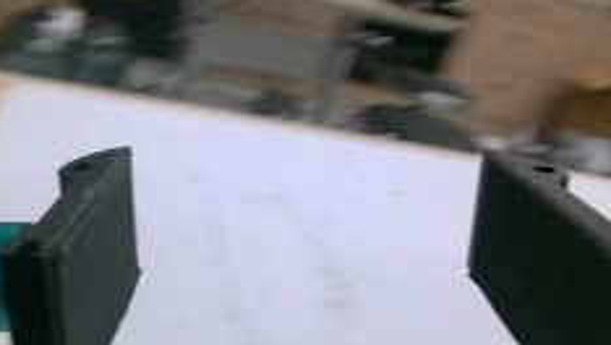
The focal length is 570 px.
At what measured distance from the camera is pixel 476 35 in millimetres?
3094

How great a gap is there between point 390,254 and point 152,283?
0.15m

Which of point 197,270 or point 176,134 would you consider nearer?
point 197,270

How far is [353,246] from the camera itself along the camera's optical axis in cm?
33.1

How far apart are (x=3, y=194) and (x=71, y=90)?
17.1 centimetres

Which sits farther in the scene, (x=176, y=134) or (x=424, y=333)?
(x=176, y=134)

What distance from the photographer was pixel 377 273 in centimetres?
31.3

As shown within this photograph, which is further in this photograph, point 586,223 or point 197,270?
point 197,270

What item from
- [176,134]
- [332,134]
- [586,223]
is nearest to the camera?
[586,223]

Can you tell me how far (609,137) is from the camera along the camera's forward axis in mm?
3054

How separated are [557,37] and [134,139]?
3.27 meters

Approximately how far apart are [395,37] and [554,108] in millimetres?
1065

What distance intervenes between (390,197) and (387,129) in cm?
100.6

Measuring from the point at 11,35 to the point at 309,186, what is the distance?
1.38 meters

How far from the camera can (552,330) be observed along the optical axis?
8.6cm

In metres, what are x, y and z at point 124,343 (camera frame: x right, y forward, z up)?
(-0.069, 0.210, -0.065)

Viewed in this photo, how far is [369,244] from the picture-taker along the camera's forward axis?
0.34m

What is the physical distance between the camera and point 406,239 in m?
0.36

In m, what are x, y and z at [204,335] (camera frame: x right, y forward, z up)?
(-0.041, 0.228, -0.066)

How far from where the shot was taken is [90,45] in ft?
5.31

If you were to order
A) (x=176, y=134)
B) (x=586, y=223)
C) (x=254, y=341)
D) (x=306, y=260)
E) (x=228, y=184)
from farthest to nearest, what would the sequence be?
1. (x=176, y=134)
2. (x=228, y=184)
3. (x=306, y=260)
4. (x=254, y=341)
5. (x=586, y=223)

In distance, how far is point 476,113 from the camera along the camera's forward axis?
3.30 m

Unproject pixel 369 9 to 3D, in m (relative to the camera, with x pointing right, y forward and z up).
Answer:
(0.182, 1.671, 0.477)
